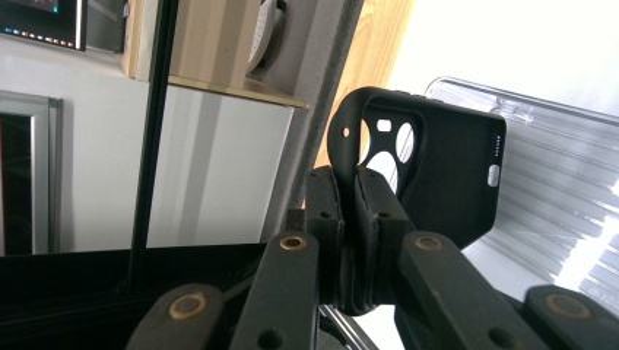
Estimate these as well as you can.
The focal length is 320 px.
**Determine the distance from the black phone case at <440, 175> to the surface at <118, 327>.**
1.213 metres

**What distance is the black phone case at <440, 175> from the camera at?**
0.160 metres

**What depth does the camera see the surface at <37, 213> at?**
1.062 metres

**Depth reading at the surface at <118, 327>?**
1.024 metres

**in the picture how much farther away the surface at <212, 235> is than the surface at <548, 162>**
1.296 metres

